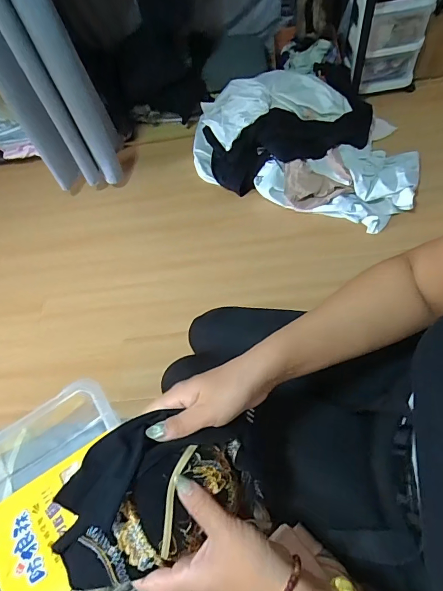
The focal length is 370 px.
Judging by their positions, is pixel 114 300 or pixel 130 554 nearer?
pixel 130 554

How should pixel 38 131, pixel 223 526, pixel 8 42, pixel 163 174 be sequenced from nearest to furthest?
pixel 223 526 < pixel 8 42 < pixel 38 131 < pixel 163 174

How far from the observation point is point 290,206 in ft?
4.201

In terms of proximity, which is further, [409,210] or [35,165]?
[35,165]

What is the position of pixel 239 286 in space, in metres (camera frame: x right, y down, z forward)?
(0.057, -0.028, 1.218)

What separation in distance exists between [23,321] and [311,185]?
1061mm

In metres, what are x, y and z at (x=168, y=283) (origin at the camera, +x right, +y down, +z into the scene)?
(-0.176, -0.040, 1.247)

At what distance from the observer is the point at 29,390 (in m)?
1.129

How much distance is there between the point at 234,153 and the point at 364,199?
0.484 metres

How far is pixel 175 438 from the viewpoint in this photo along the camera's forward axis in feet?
1.163

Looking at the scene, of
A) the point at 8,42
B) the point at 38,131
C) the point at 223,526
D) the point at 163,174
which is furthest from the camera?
the point at 163,174

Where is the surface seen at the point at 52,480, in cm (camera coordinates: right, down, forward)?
(-26.0, 28.5, 57.8)

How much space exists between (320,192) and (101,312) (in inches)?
32.45

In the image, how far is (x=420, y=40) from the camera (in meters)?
1.266

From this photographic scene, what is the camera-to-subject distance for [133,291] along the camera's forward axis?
1.258 metres

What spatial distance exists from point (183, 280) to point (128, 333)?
0.243m

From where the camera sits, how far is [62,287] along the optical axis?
1.316m

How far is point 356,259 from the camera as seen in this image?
1189 mm

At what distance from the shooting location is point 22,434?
0.603 meters

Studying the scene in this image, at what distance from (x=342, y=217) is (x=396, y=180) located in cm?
19.4

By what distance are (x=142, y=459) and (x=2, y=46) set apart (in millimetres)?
1263

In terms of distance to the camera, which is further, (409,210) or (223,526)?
(409,210)

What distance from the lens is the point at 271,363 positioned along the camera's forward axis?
0.363m
